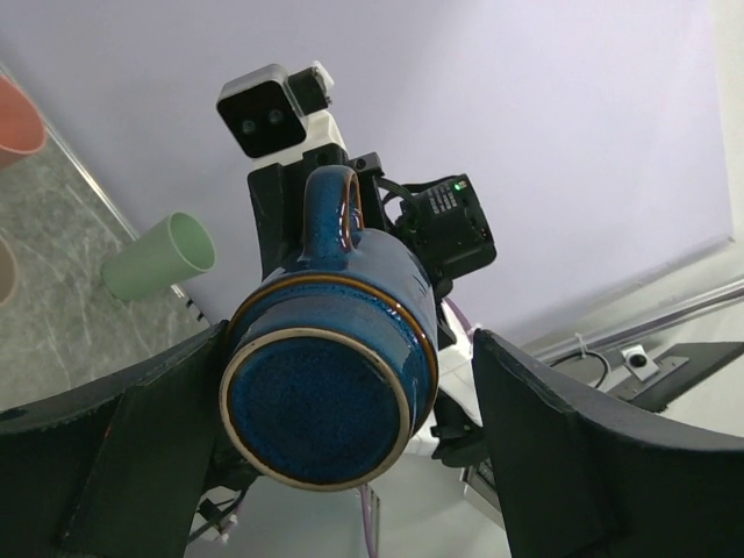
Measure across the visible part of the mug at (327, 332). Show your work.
True size: about 5.9 cm
Edge pixels: (254, 292), (436, 391)
Size in the image = sqrt((436 - 254)^2 + (391 - 292)^2) = 207 px
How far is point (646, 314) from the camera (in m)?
0.78
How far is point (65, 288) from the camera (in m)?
0.53
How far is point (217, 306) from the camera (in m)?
0.80
